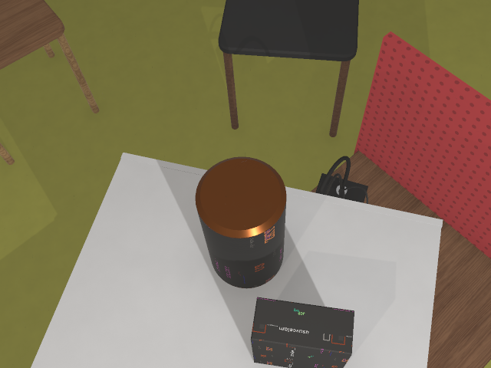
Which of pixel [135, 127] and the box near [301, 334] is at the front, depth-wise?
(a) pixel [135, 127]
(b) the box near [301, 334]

b

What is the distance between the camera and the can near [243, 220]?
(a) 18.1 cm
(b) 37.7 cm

b

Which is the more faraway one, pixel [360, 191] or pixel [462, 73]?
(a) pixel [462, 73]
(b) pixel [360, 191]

a

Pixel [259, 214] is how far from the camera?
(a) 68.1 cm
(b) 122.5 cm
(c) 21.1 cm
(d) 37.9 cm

d

